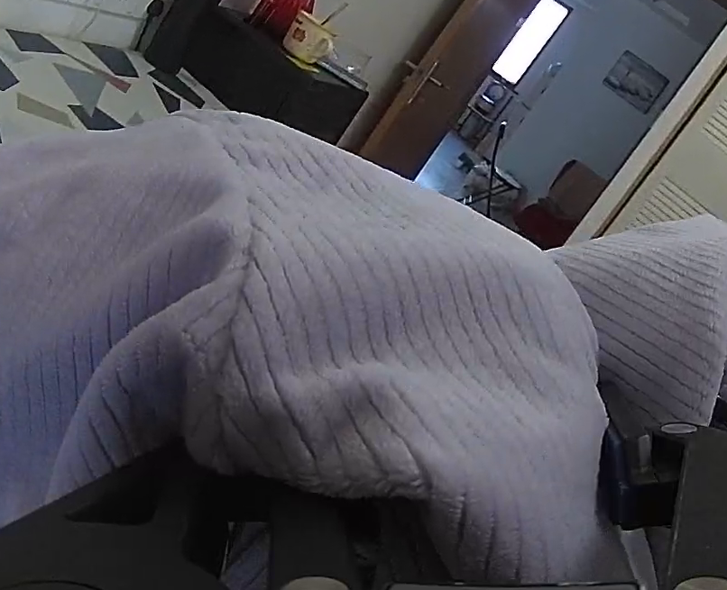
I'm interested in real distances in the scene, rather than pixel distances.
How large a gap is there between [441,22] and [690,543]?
213.0cm

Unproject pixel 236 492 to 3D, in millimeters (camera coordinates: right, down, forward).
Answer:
(-17, 26, 86)

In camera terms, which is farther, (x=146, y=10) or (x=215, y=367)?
(x=146, y=10)

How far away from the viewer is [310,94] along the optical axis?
1.218 metres

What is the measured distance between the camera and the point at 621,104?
2.908 meters

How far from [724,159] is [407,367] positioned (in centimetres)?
209.1

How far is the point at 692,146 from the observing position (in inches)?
73.06

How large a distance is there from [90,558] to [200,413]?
2.4 cm

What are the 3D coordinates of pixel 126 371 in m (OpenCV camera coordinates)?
(-0.032, 0.011, 0.087)

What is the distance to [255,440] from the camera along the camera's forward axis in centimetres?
8.1

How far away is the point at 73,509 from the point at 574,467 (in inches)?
2.66

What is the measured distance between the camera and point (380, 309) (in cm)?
9.0

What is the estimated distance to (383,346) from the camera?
8.8 cm

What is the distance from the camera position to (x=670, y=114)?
6.100 feet

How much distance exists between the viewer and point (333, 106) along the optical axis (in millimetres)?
1321

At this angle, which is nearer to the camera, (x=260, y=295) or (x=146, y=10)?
(x=260, y=295)

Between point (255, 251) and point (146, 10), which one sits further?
point (146, 10)

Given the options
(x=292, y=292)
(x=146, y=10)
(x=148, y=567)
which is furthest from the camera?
(x=146, y=10)

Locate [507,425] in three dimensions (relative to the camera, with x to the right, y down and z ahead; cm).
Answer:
(1.8, 1.7, 8.6)

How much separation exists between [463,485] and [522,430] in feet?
0.043

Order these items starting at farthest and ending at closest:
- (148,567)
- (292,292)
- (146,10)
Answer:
(146,10), (292,292), (148,567)

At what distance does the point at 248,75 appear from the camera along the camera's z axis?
121.9cm
